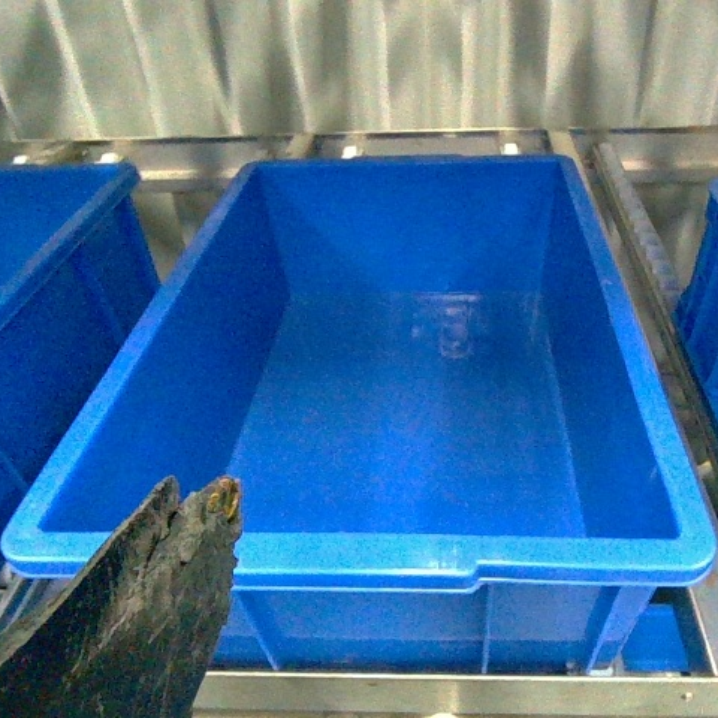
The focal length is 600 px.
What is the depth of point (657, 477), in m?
0.33
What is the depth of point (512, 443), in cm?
56.7
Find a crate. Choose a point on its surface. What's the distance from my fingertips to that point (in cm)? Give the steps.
Where the fingertips would meet: pixel (490, 499), depth ≈ 10.0 cm
Crate: pixel (394, 343), depth ≈ 69.0 cm
Ahead = object depth − fingertip depth = 69.0 − 10.0 = 59.0 cm
Right of the fingertips ≈ -6.5 cm
Down from the fingertips ≈ -4.9 cm
Total distance = √(ahead² + right² + down²) = √(59.0² + (-6.5)² + (-4.9)²) = 59.6 cm
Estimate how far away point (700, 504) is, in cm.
30.7
